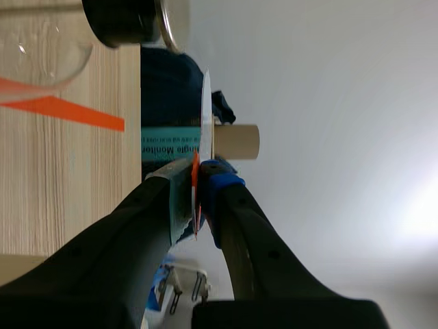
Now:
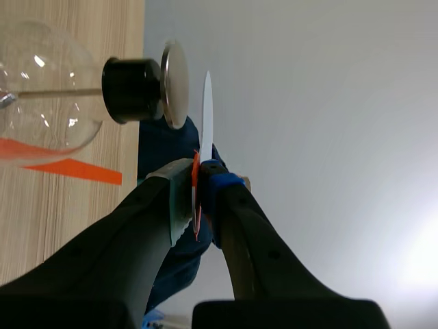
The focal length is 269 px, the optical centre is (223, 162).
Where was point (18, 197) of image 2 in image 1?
[10, 139]
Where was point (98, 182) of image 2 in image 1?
[99, 127]
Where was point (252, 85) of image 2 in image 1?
[263, 25]
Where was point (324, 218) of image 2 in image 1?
[330, 170]
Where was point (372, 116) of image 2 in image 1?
[393, 62]
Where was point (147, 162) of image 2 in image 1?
[151, 109]
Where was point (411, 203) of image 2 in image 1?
[422, 156]
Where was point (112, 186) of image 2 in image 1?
[114, 133]
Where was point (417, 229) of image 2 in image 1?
[424, 182]
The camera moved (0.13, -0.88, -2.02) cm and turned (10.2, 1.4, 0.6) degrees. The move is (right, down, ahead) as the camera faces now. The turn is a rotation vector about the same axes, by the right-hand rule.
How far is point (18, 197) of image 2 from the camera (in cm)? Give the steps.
In image 1: (10, 139)
Lens distortion: too large to triangulate
Depth ≈ 22.3 cm
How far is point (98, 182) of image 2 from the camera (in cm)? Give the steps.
In image 1: (99, 127)
Lens distortion: small
With the camera's turn undone = (99, 127) rotated by (-10.2, -1.4, -0.6) degrees = (92, 176)
Disparity in x = 92 - 98 = -6 px, too small to triangulate
Depth ≈ 35.2 cm
